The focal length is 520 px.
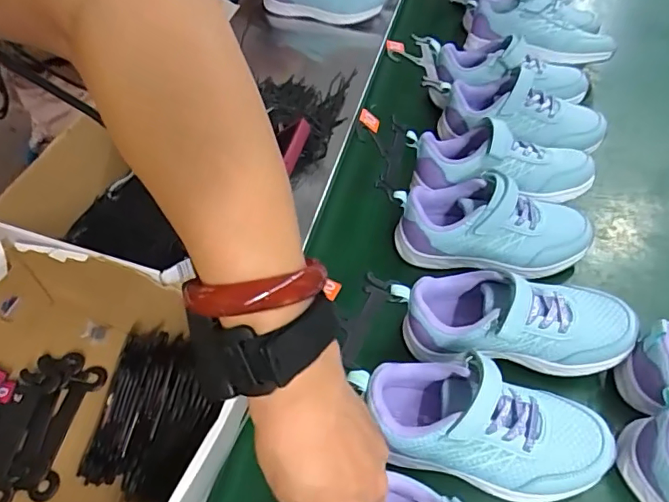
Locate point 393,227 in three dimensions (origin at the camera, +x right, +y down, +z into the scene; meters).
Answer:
(0.061, -0.024, 0.545)

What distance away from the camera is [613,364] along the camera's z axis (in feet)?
1.407

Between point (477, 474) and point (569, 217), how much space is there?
262 millimetres

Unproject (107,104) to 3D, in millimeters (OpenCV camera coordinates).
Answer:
(-99, -64, 228)

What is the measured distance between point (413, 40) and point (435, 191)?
0.229 meters

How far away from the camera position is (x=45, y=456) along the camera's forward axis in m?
0.395

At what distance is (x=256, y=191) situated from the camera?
23.4cm

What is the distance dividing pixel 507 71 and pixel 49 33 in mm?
524

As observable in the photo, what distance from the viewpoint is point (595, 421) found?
0.391 metres

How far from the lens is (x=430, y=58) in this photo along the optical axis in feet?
2.111

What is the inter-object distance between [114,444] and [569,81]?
0.625 metres

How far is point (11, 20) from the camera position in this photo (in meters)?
0.203

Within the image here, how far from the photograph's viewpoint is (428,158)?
54.1 cm

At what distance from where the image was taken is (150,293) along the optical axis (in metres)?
0.408

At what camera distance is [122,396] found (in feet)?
1.189

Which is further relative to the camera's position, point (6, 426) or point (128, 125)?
point (6, 426)

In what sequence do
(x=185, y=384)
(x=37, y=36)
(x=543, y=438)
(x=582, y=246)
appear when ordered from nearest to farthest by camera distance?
1. (x=37, y=36)
2. (x=185, y=384)
3. (x=543, y=438)
4. (x=582, y=246)

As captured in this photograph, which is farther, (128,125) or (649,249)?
(649,249)

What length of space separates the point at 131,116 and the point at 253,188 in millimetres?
60

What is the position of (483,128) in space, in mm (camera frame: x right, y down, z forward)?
(154, -126, 541)

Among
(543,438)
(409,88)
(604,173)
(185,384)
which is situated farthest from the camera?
(409,88)

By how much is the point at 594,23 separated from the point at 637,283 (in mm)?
404
